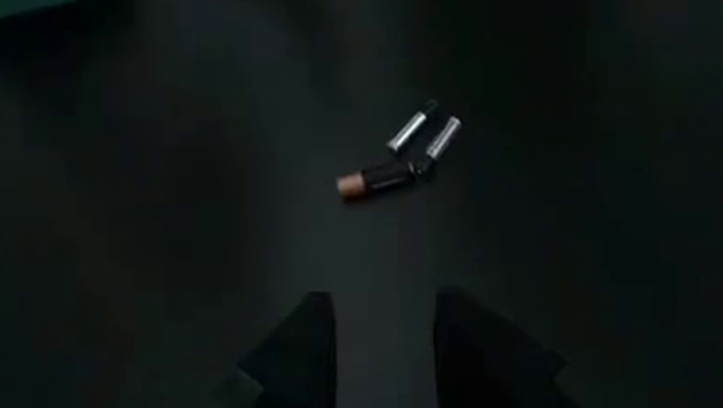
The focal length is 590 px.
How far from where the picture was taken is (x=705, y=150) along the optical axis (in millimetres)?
361

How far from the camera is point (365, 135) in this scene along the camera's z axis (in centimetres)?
40.8

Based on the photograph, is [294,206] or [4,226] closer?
[294,206]

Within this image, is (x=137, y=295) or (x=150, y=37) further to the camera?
(x=150, y=37)

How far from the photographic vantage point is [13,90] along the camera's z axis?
1.629 ft

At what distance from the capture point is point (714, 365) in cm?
30.9

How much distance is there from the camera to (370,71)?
43.1cm

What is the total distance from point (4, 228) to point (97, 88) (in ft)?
0.444

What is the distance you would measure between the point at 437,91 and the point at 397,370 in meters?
0.191

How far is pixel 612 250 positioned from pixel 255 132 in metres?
0.246

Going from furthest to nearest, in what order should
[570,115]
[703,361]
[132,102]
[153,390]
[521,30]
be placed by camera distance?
[132,102] > [521,30] > [570,115] > [153,390] > [703,361]

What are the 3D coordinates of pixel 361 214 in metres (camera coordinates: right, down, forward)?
(-0.001, 0.007, 0.382)

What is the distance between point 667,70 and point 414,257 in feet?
0.660

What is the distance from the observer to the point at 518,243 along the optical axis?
0.355 metres

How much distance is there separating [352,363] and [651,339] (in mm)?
159

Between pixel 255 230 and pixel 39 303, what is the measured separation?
0.164 m

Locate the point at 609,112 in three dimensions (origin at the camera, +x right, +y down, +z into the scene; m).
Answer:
(0.154, -0.057, 0.383)

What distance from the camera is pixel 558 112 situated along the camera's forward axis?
1.278ft

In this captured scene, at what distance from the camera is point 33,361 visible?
14.80 inches

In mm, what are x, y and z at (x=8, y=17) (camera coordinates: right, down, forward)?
(-341, -180, 543)

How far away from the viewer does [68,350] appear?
14.77 inches

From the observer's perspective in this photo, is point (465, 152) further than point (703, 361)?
Yes

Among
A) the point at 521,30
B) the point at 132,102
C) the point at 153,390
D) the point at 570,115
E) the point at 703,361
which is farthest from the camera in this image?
the point at 132,102
